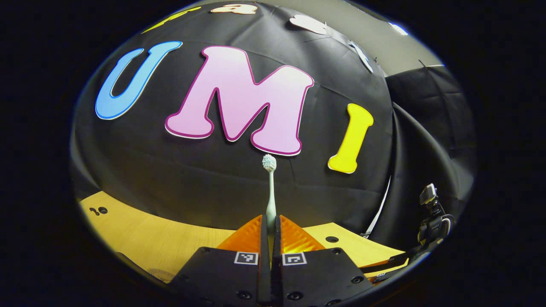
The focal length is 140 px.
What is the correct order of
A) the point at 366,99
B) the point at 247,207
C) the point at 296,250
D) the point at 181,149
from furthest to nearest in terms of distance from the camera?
the point at 366,99 → the point at 247,207 → the point at 181,149 → the point at 296,250

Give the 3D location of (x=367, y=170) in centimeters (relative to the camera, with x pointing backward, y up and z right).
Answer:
(-53.8, -7.2, 45.2)

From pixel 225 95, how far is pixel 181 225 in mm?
449

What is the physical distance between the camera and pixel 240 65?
11.03 inches

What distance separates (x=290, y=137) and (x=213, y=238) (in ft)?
1.32

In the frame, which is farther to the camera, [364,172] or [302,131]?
[364,172]

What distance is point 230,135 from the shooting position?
1.009ft

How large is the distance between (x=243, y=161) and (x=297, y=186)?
188mm

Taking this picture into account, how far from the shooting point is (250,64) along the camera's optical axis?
0.954ft

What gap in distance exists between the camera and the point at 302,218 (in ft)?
1.46

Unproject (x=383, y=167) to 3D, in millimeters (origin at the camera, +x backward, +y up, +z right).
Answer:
(-614, -73, 659)

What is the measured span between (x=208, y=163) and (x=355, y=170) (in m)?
0.54

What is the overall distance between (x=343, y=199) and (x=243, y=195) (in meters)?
0.42

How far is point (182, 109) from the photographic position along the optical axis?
0.25m

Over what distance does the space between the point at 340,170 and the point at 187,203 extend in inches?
20.54

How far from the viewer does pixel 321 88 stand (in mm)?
389

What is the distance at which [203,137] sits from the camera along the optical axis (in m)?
0.29

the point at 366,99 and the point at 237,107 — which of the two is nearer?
the point at 237,107

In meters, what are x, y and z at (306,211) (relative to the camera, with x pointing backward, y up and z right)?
(-0.443, -0.220, 0.120)

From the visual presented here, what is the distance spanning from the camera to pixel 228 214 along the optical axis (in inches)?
13.72

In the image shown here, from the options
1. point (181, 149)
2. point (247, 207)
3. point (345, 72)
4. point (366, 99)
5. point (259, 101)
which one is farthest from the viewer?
point (366, 99)

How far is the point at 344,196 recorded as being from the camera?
50.3 cm
